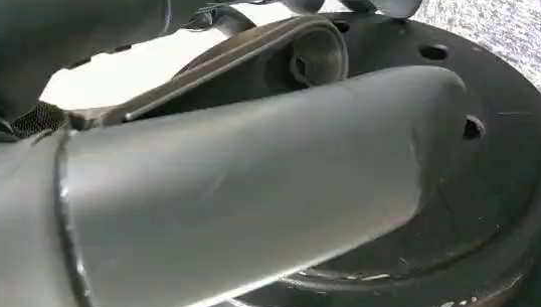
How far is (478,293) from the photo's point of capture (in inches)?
3.37

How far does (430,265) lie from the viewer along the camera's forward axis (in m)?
0.09

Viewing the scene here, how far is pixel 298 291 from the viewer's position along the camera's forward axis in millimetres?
89

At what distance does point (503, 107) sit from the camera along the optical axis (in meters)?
0.11

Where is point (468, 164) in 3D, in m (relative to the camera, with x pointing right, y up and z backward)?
(0.047, -0.003, -0.099)

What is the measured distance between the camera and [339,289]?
0.09m

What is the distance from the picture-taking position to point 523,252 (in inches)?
3.55

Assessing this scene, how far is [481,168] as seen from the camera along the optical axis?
0.10 m

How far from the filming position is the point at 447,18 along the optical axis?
85.7cm

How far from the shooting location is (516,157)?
10.1cm
